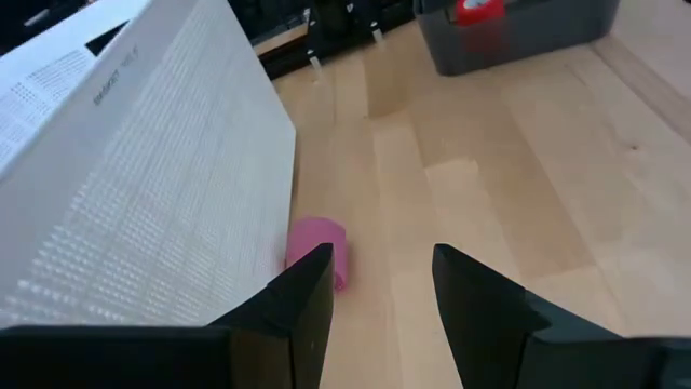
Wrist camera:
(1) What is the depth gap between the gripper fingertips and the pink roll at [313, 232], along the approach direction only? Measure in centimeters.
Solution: 17.9 cm or so.
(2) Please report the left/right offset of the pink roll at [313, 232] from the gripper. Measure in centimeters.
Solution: 4.1 cm left or so.
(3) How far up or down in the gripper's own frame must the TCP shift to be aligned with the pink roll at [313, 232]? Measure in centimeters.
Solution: Shift 7.6 cm down.
